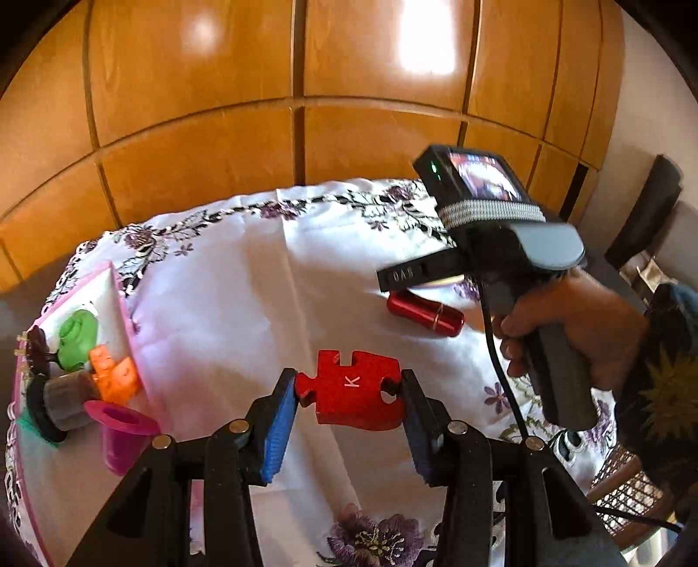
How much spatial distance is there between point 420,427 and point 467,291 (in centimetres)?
23.5

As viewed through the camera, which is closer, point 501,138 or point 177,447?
point 177,447

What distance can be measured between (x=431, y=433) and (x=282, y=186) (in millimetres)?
516

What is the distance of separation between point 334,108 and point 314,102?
0.04 m

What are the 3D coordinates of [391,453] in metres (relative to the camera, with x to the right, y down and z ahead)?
(0.029, 0.097, 0.155)

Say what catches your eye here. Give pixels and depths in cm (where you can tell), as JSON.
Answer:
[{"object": "grey cylinder", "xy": [66, 401]}, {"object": "white tablecloth", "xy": [227, 305], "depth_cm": 23.7}, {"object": "pink-rimmed tray", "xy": [121, 307], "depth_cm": 21.7}, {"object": "magenta cup", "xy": [120, 434]}, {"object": "red tube", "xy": [425, 314], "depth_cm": 23.2}]

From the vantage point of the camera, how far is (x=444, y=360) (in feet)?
0.70

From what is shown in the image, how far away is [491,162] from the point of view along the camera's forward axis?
17.0cm

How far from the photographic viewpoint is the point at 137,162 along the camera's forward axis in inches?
12.52

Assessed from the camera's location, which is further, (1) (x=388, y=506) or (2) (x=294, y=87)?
(2) (x=294, y=87)

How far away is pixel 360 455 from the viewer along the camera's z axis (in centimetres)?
15.3

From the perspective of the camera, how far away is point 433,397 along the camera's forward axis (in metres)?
0.19

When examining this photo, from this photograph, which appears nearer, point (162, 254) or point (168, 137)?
point (162, 254)

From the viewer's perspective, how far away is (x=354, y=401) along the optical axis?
10.5 cm

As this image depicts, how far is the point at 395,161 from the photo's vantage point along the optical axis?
20.69 inches

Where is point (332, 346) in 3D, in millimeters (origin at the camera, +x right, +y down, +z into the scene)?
(-12, 34, 217)

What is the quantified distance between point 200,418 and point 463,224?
8.48 inches

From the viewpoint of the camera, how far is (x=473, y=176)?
153 millimetres
